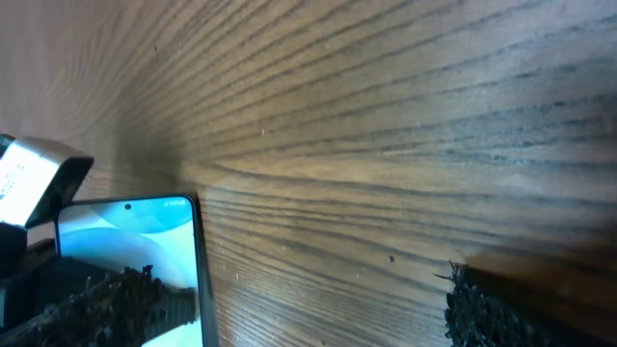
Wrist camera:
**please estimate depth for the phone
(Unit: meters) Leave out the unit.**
0.182

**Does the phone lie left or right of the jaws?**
left

